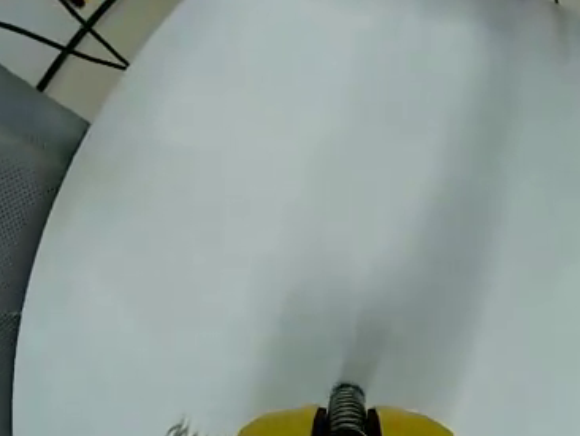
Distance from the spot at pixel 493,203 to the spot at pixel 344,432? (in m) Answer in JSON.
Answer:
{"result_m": 0.142}
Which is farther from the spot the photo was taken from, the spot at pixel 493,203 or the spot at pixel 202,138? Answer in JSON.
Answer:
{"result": "spot at pixel 202,138"}
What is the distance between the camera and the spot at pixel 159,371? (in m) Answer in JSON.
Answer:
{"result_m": 0.162}
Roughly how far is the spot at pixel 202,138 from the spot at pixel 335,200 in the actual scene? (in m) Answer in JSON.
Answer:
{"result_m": 0.092}
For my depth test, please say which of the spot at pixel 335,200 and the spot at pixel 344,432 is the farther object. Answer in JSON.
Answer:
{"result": "spot at pixel 335,200"}
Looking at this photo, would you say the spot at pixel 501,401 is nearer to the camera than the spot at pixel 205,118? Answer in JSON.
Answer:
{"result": true}
